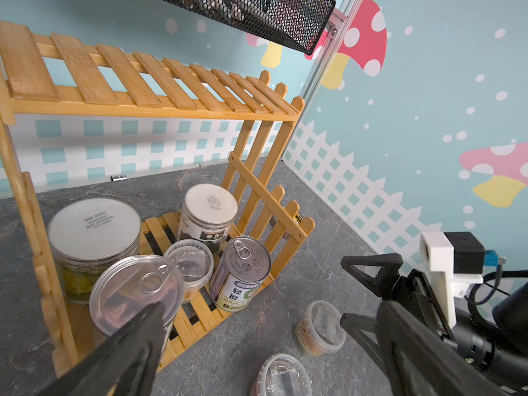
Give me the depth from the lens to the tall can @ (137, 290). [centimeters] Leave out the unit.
20.8

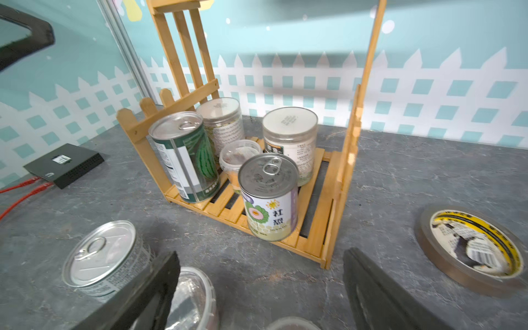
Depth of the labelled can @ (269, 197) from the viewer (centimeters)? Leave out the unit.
20.1

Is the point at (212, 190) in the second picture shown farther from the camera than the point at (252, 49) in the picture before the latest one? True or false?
False.

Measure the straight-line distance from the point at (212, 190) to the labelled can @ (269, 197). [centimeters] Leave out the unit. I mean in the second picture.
14.9

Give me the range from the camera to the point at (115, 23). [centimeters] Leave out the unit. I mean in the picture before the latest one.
33.7

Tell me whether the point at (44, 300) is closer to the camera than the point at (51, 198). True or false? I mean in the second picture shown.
True.

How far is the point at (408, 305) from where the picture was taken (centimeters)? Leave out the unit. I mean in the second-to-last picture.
27.9

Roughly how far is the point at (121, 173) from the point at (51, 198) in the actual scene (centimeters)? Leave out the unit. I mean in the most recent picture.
13.6

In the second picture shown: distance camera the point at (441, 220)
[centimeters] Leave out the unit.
25.2

